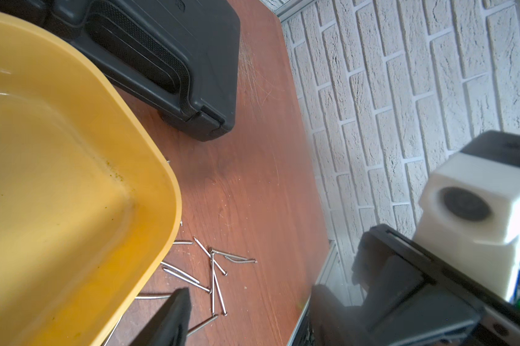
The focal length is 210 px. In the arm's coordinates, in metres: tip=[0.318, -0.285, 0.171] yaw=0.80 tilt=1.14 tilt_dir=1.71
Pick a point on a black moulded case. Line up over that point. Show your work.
Black moulded case: at (154, 50)
Going straight down, the gripper lands at: (151, 278)
Gap right in the picture ≈ -0.022 m
Gap up in the picture ≈ 0.186 m
Picture right, in the arm's axes = (cos(yaw), sin(yaw)) = (cos(0.80), sin(0.80)) = (0.697, 0.717)
Picture up, in the arm's axes = (-sin(yaw), cos(yaw)) = (-0.717, 0.697)
Move = gap right · picture right + gap up · picture up = -0.022 · (0.697, 0.717) + 0.186 · (-0.717, 0.697) = (-0.149, 0.114) m
New position = tip + move = (0.318, -0.285) + (-0.149, 0.114) = (0.169, -0.171) m
Distance to move = √((-0.149)² + 0.114²) = 0.188 m
Lined up already (within 0.02 m)? 0.188 ≥ 0.02, so no
